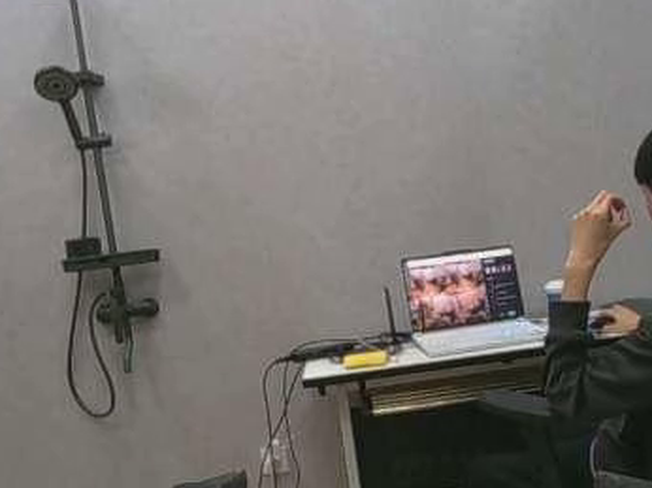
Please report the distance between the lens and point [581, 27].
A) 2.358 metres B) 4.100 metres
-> A
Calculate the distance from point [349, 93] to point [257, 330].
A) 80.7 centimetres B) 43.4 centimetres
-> A
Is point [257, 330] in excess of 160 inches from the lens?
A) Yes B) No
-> B
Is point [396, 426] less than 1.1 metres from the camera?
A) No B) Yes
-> A
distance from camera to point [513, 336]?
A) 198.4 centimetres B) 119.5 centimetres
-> A
